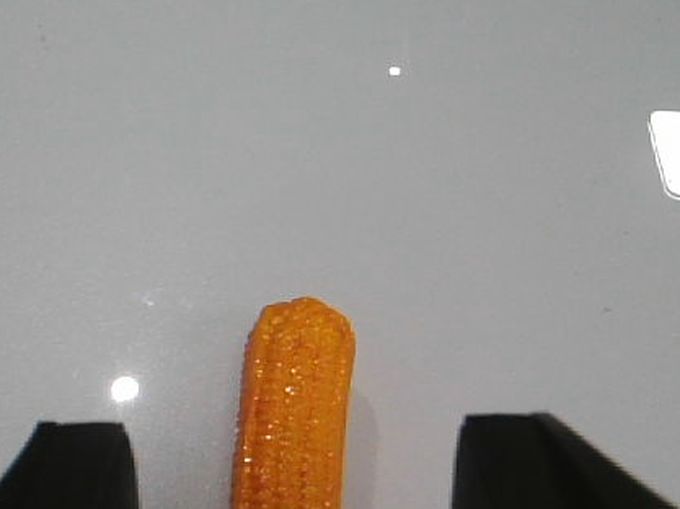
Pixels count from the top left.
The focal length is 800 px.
### please estimate depth for pixel 103,98
No need to be exact.
0.47 m

### please estimate depth for pixel 294,266
No need to be exact.
0.40 m

### please estimate depth for pixel 617,72
No need to be exact.
0.51 m

### please estimate depth for pixel 672,351
No need to be exact.
0.38 m

### please estimate depth for pixel 201,327
No need to be exact.
0.37 m

### please estimate depth for pixel 462,147
No need to be exact.
0.46 m

### Range to pixel 212,59? No need to be exact.
0.50 m

